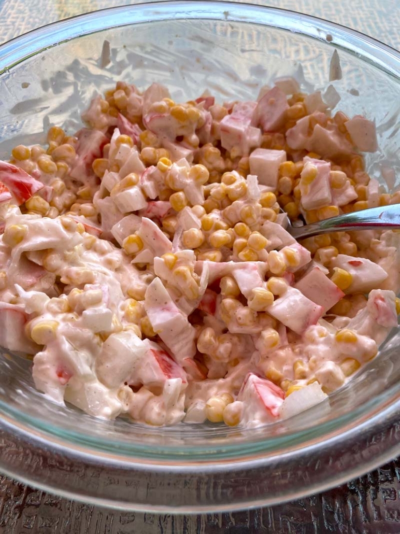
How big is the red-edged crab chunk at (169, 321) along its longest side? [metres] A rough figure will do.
0.03 m.
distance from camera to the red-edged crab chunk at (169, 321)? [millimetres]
296 mm.
